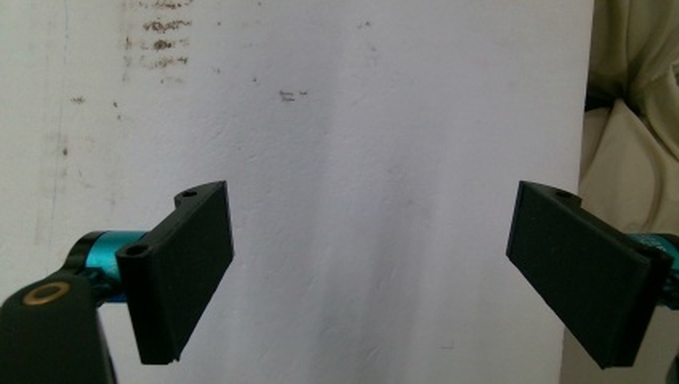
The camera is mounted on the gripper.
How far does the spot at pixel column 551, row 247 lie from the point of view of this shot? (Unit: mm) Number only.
88
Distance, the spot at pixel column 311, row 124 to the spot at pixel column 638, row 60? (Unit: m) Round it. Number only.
0.34
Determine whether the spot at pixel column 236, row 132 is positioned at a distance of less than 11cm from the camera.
no
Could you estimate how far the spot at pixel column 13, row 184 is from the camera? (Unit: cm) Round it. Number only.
21
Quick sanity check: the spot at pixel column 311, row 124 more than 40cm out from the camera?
no
